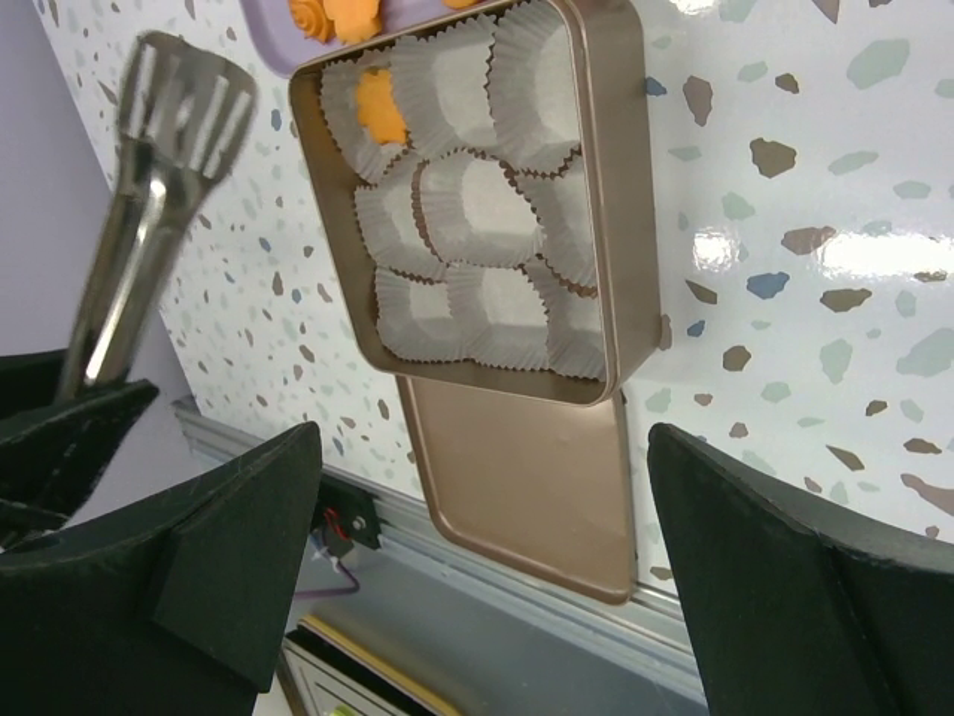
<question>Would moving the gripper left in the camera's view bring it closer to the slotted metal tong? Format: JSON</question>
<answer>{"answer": "yes"}</answer>
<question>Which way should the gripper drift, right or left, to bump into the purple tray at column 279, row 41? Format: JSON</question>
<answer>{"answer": "left"}</answer>
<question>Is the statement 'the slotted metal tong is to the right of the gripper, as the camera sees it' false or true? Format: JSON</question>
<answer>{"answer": "false"}</answer>
